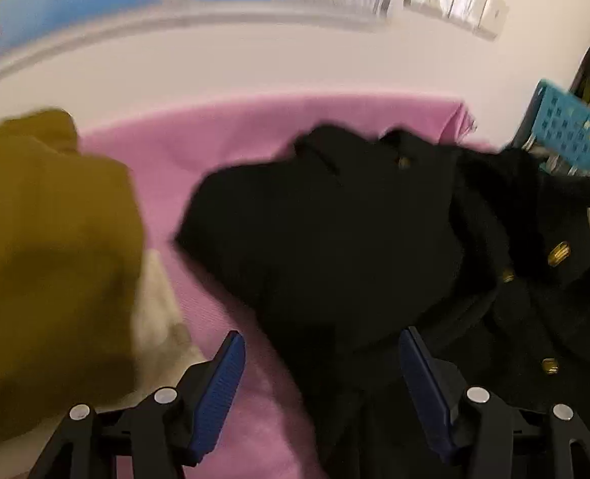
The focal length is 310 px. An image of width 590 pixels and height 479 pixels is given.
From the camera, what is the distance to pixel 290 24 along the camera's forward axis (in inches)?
10.76

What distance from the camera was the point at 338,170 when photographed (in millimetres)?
277

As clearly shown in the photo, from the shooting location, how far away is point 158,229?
250mm

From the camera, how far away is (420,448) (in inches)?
5.19

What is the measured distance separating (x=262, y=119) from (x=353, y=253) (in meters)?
0.207

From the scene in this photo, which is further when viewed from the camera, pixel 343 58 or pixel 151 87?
pixel 343 58

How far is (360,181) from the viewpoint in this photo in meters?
0.265

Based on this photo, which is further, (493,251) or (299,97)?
(299,97)

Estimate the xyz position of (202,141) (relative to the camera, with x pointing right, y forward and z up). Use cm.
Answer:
(-10.0, 31.4, 10.5)

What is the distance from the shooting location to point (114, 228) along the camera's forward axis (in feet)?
0.485

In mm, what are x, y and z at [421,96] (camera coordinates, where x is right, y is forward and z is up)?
(196, 433, 232)

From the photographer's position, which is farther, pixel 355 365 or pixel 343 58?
pixel 343 58

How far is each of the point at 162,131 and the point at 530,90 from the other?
2.659ft

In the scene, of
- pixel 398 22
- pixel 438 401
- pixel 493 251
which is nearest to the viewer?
pixel 438 401

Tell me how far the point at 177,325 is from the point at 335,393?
0.100 m

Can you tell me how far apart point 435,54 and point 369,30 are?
0.140m

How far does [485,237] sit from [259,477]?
229mm

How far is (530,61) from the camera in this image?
1.538 feet

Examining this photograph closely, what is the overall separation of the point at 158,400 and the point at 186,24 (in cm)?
29.3

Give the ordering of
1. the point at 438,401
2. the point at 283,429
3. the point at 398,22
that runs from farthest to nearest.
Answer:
the point at 398,22, the point at 283,429, the point at 438,401

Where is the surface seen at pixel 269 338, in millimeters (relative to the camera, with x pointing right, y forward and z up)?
(-16, 180, -59)

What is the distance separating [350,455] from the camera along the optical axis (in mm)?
126

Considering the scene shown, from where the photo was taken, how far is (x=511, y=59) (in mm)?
445
